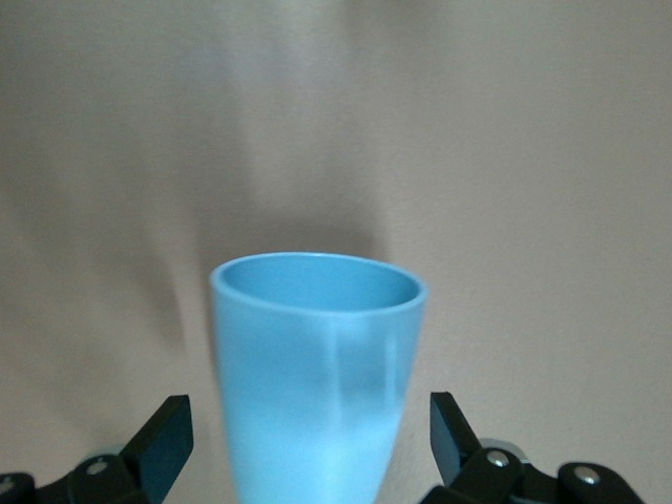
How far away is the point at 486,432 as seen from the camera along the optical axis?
0.707 ft

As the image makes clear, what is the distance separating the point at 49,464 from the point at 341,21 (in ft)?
0.79

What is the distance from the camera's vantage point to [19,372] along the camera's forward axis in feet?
0.60

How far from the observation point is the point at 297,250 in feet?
0.63

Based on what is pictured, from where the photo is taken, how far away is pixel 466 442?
114mm

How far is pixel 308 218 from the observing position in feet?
0.63

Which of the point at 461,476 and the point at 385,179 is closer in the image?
the point at 461,476

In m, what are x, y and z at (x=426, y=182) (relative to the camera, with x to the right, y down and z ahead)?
(0.042, -0.034, 0.195)

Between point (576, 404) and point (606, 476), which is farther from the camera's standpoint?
point (576, 404)

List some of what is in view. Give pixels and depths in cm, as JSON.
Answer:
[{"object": "cup", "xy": [315, 356], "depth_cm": 13.5}]

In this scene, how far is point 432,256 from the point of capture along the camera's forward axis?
7.90 inches

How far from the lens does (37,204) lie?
0.581ft

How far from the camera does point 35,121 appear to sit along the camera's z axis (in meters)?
0.17

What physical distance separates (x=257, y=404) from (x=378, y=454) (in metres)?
0.07

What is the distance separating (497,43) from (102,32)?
177 mm

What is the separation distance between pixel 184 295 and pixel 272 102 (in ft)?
0.32

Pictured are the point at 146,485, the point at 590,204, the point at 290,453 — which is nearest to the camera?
the point at 146,485

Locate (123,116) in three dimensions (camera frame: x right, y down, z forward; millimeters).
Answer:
(-94, -60, 176)
